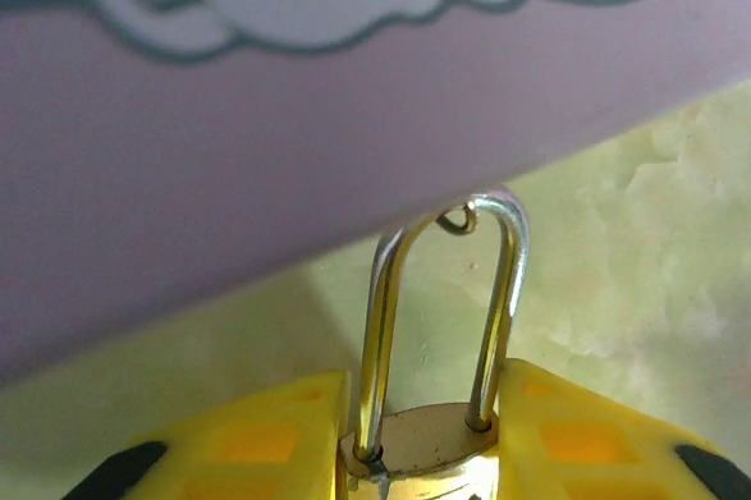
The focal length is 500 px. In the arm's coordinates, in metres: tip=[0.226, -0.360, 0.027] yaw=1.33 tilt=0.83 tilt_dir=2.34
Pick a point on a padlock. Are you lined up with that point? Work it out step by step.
Padlock: at (429, 448)
Where the gripper would land if lowered straight down: (388, 354)
Offset right in the image ≈ -0.005 m (measured parallel to the ground, though from here the point appears right of the landing spot)
Offset up in the image ≈ -0.012 m
Image right, in the arm's axes = (cos(yaw), sin(yaw)) = (cos(1.33), sin(1.33)) = (0.238, 0.971)
Image up, in the arm's axes = (-sin(yaw), cos(yaw)) = (-0.971, 0.238)
Move = offset right × image right + offset up × image up = -0.005 × (0.238, 0.971) + (-0.012) × (-0.971, 0.238) = (0.010, -0.008) m
New position = tip + move = (0.226, -0.360) + (0.010, -0.008) = (0.236, -0.368) m
Distance to move = √(0.010² + (-0.008)²) = 0.013 m
Lined up (within 0.02 m)? 0.013 < 0.02, so yes
